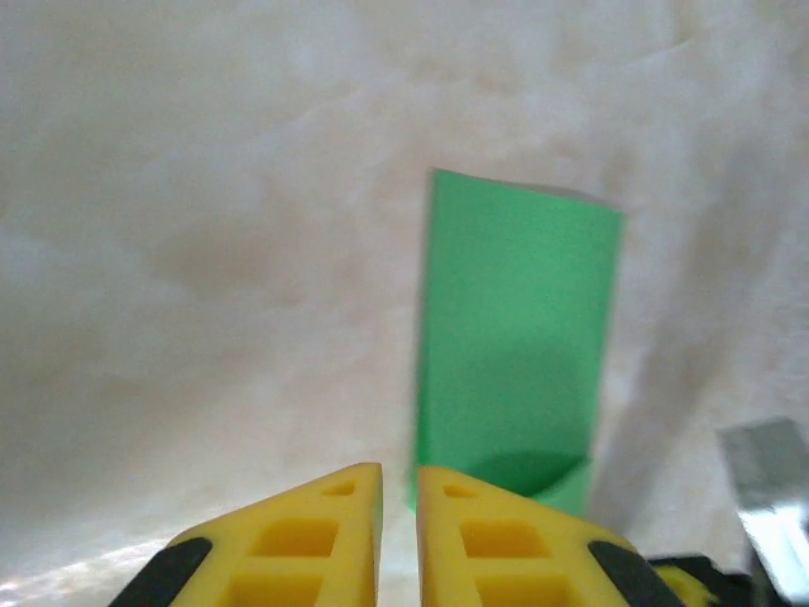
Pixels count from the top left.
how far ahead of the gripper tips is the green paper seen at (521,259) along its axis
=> 8.8 centimeters
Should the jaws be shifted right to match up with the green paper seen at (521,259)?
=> Yes
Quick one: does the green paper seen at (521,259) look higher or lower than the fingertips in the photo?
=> Higher
